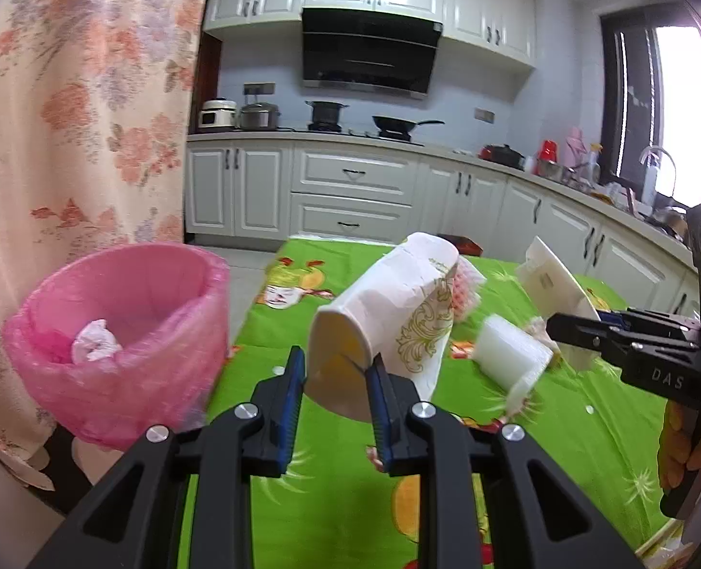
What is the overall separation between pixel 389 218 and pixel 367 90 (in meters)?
1.016

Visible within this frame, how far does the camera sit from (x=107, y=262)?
0.283 meters

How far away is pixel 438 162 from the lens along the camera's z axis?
1.590 metres

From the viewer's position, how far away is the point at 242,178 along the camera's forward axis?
167.3cm

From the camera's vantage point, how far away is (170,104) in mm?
460

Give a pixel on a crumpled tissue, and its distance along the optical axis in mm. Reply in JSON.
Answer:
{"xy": [96, 342], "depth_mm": 252}

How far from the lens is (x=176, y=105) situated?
0.476 metres

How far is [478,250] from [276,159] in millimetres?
1305

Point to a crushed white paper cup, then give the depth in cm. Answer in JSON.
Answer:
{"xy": [385, 317], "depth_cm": 10.7}

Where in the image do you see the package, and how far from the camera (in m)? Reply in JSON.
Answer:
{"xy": [554, 284], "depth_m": 0.164}

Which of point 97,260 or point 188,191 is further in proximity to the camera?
point 188,191

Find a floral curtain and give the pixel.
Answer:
(72,135)

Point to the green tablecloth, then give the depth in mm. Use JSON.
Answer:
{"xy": [337, 520], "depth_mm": 153}

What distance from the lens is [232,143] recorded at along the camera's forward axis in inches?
61.64

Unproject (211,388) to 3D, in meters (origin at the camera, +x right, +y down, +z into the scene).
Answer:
(-0.118, 0.090, 0.223)

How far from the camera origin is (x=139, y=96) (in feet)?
1.166

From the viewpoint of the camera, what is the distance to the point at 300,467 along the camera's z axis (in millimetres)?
186

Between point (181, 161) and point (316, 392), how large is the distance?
0.654 m

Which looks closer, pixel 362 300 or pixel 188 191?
pixel 362 300

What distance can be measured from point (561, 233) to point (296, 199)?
4.815ft

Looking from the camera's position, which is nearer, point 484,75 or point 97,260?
point 97,260

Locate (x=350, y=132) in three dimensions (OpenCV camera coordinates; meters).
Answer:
(0.009, -0.900, 1.601)
